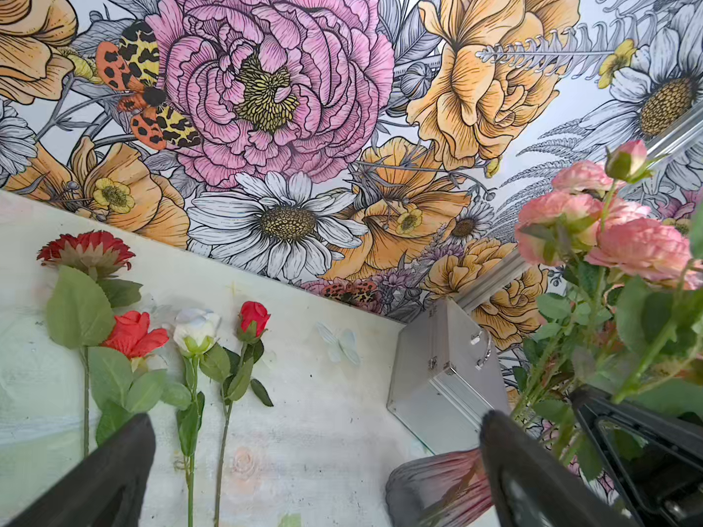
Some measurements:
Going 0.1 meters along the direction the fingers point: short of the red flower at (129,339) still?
Yes.
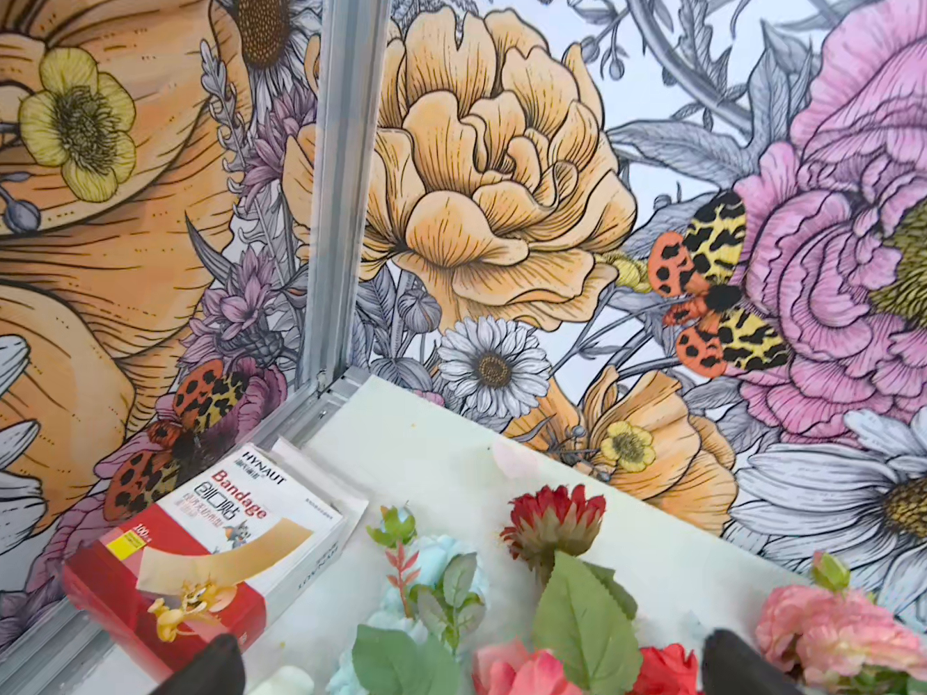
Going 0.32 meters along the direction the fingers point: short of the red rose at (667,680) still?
No.
